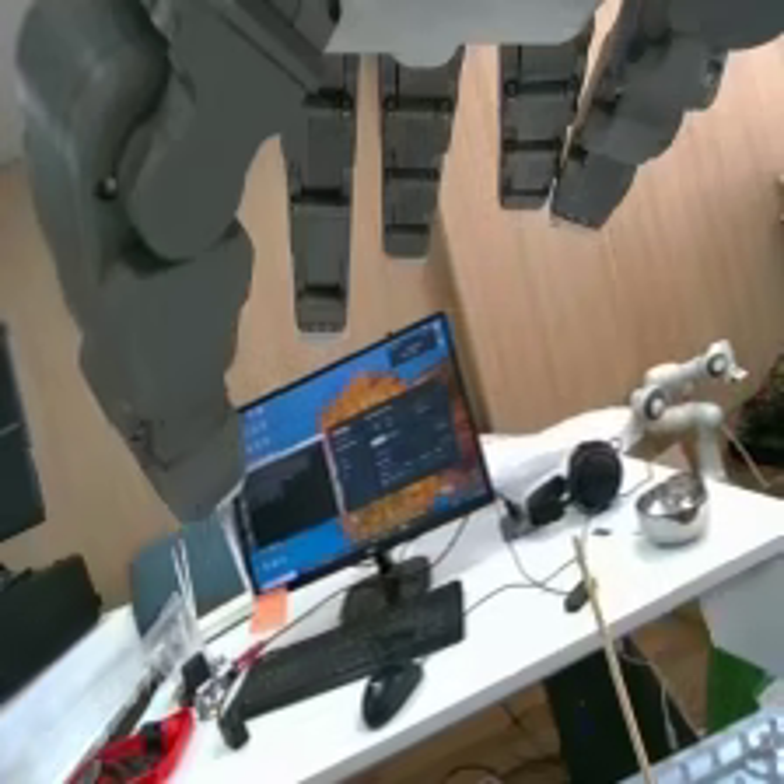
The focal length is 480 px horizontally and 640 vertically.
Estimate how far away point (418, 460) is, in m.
1.016
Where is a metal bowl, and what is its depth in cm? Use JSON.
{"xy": [670, 512], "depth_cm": 74.8}
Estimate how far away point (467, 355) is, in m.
2.633
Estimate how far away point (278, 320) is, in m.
2.712
